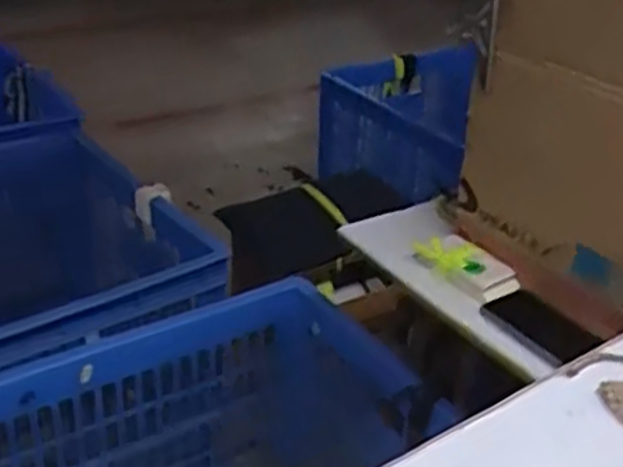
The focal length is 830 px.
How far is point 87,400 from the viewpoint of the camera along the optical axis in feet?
3.839

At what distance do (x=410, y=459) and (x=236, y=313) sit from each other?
654 mm

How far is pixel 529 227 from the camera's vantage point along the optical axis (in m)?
0.962

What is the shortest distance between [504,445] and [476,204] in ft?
1.301

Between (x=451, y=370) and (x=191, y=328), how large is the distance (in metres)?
0.377

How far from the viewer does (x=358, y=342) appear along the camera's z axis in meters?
1.347

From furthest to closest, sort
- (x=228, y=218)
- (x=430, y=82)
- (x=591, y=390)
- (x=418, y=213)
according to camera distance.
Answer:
(x=430, y=82) > (x=228, y=218) > (x=418, y=213) > (x=591, y=390)

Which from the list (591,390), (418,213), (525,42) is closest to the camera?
(591,390)

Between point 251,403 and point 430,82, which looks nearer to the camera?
point 251,403

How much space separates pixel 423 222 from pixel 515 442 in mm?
431

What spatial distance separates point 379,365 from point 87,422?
0.462 metres

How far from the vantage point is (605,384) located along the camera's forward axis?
2.296 ft

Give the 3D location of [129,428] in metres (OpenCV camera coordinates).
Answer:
(-0.263, 0.283, 1.245)

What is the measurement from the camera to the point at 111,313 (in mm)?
1261

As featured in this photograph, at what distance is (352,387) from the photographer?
54.63 inches

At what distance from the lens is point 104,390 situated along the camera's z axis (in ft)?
3.851

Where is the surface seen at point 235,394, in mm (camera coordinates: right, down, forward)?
(-118, 251, 1319)

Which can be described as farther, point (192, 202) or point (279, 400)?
point (192, 202)

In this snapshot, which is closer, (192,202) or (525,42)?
(525,42)

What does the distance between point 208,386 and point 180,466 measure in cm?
17.7

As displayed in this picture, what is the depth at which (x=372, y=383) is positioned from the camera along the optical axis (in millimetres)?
1384

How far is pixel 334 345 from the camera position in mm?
1338

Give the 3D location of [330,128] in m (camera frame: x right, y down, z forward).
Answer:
(0.050, -0.276, 2.158)
